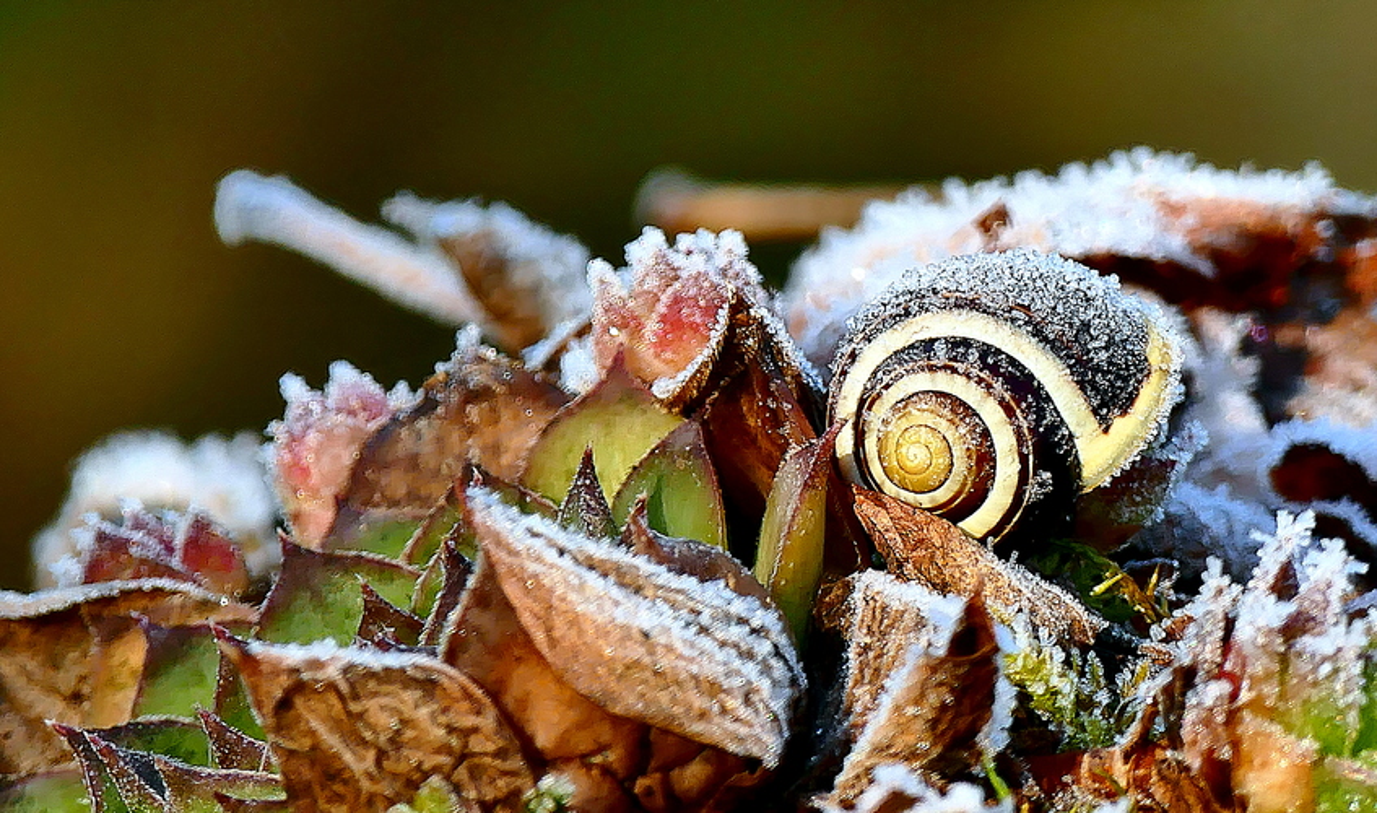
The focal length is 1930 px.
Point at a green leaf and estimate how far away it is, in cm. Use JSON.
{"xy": [797, 530], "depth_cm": 10.7}
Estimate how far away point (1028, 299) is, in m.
0.110
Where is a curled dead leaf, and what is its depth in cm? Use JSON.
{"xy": [646, 633], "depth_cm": 9.8}
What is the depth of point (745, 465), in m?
0.116
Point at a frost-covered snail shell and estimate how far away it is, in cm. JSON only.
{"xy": [1002, 387], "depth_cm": 10.9}
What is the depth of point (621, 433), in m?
0.118
